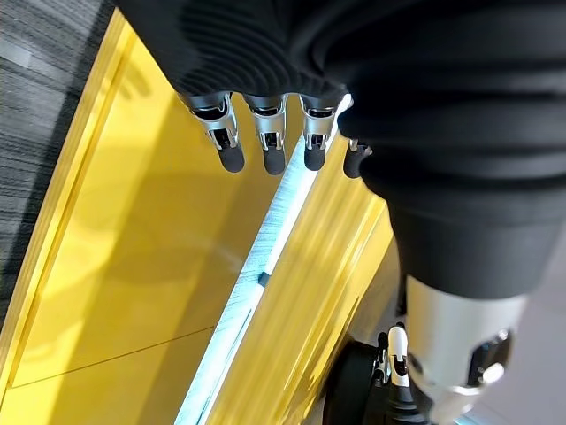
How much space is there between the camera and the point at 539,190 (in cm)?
4.7

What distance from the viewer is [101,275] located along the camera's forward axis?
416mm

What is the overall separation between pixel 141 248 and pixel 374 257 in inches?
15.28

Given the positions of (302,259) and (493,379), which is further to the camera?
(302,259)

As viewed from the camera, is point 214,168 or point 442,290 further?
point 214,168

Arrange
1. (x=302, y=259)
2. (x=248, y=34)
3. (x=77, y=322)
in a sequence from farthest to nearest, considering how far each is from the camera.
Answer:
(x=77, y=322)
(x=302, y=259)
(x=248, y=34)

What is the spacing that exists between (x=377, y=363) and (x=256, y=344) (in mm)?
198

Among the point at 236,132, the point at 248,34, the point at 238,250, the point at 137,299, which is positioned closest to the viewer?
the point at 248,34

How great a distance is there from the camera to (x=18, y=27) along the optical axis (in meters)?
0.380

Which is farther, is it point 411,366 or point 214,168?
point 214,168

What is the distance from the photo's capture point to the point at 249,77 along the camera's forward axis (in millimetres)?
82

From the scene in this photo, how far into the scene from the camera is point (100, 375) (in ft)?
1.610

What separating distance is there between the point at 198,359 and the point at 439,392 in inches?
29.79

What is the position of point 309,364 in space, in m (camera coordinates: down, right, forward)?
(0.081, 0.013, 0.168)

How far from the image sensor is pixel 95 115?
0.332 m

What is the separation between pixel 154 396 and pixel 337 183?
0.711m

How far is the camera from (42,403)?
0.425 metres

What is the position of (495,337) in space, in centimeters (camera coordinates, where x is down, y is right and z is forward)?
(2.5, 4.8, 6.5)

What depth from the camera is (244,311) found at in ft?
3.573

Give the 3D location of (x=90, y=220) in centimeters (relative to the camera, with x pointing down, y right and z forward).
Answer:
(-1.3, -26.5, 37.2)

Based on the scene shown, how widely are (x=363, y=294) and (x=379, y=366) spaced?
109 millimetres

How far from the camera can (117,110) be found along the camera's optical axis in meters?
0.344
